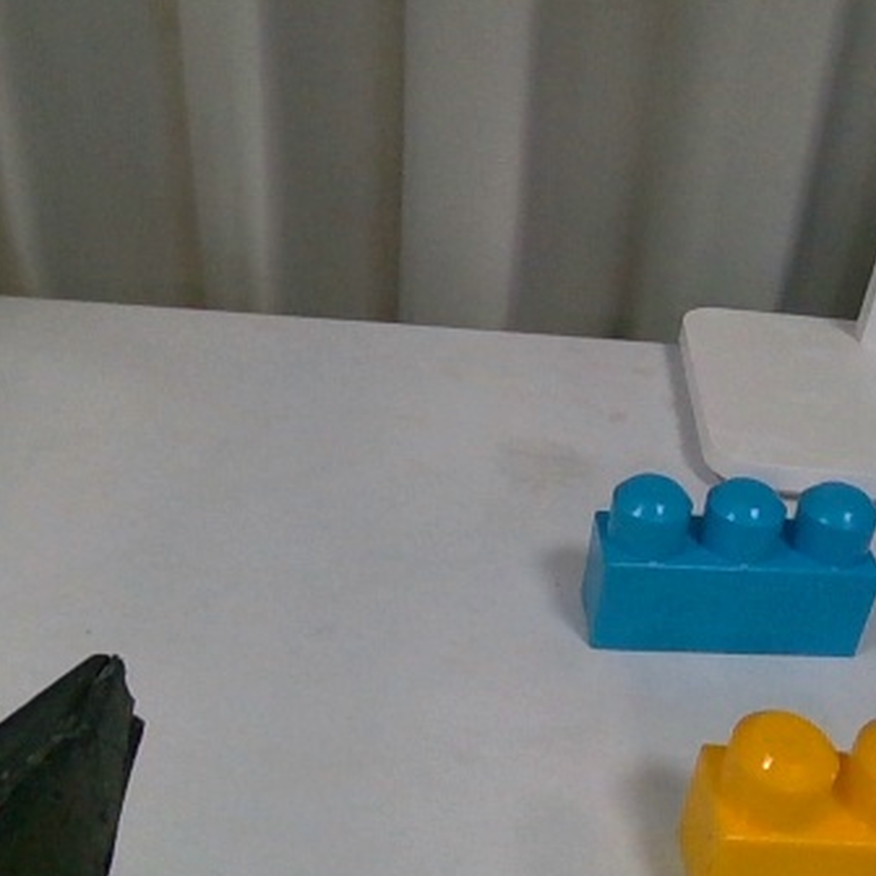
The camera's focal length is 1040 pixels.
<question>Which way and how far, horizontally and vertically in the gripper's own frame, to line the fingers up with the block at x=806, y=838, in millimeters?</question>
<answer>right by 76 mm, then down by 132 mm</answer>
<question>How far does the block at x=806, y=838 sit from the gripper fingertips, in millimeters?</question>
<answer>183 mm</answer>
